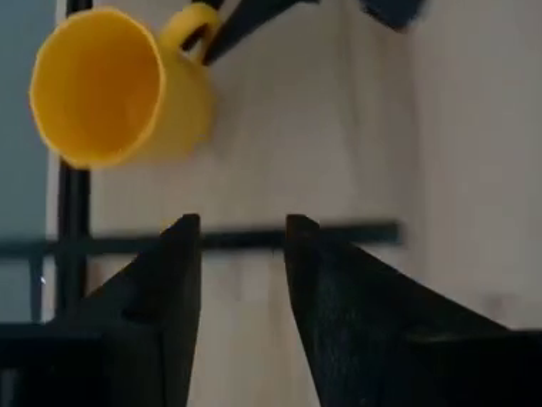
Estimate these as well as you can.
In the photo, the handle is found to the left of the gripper.
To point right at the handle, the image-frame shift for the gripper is up.
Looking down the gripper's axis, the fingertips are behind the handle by 16.9 centimetres.
